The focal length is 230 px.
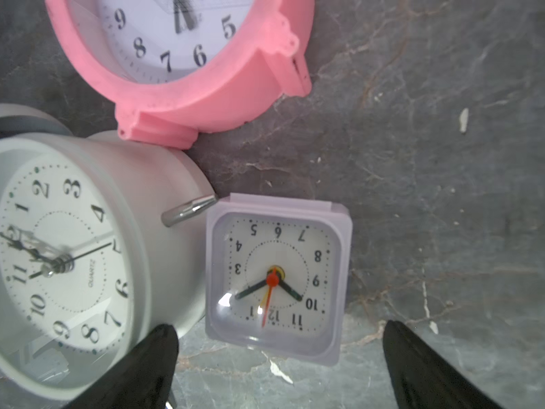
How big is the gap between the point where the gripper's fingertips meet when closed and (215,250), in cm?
4.4

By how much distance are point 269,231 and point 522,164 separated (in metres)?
0.11

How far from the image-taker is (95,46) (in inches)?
3.79

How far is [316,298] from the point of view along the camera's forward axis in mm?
98

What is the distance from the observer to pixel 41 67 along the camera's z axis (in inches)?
5.89

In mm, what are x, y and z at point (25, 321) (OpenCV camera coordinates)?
(-122, 54, 117)

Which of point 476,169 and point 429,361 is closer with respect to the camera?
point 429,361

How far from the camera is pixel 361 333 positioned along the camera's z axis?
0.12 metres

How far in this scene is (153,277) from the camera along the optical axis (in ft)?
0.30

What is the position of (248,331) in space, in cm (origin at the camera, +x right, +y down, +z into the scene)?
(-1.1, 5.4, 10.6)

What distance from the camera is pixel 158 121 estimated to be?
0.316 ft

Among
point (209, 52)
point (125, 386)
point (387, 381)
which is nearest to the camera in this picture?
point (125, 386)

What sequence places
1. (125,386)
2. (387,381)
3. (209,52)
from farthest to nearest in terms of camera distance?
(387,381)
(209,52)
(125,386)

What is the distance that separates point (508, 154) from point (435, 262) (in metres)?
0.05

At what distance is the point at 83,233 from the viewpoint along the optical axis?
3.93 inches

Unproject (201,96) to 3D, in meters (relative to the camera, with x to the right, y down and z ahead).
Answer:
(-0.025, -0.036, 0.082)

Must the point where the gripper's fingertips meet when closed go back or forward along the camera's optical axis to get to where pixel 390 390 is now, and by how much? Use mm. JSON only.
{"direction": "forward", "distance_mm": 21}

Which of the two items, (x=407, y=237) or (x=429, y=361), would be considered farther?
(x=407, y=237)

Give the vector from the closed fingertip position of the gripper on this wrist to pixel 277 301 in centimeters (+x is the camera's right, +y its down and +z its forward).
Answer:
(-0.2, -1.0, 0.8)

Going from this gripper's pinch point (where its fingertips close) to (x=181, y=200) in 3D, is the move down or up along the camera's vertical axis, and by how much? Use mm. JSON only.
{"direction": "up", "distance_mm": 52}

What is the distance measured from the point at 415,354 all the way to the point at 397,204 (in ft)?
0.18

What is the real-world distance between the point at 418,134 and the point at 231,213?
0.293 feet

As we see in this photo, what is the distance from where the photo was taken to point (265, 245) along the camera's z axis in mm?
101

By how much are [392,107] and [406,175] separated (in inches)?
1.16

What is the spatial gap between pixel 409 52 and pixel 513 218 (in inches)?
3.15

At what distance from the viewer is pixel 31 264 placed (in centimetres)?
11.1
